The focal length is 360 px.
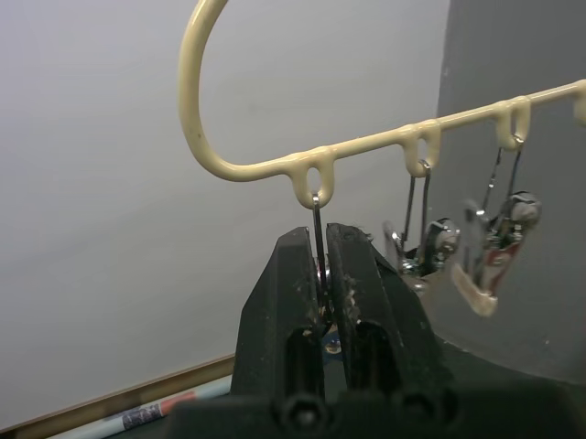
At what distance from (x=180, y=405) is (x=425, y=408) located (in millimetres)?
34

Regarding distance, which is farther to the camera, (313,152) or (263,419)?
(313,152)

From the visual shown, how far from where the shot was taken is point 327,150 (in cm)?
11.0

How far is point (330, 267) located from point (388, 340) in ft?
0.088

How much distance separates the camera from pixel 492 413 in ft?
0.144

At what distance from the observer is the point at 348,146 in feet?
0.378

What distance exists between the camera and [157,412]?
2.959 feet

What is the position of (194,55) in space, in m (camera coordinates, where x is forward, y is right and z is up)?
(0.089, -0.026, 0.041)

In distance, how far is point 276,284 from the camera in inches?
2.87

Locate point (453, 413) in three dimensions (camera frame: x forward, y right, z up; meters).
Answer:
(0.045, 0.020, -0.025)

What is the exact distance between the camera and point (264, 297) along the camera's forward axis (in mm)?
73

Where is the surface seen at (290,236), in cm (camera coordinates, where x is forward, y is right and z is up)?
(9.1, -0.1, -0.5)

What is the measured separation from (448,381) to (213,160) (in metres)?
0.080

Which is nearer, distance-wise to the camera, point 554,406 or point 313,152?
point 554,406

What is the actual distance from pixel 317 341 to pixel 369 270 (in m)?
0.019

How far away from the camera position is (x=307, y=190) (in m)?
0.113

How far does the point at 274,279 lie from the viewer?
0.075 metres

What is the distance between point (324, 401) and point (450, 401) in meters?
0.017

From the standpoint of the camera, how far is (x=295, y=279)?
0.074m
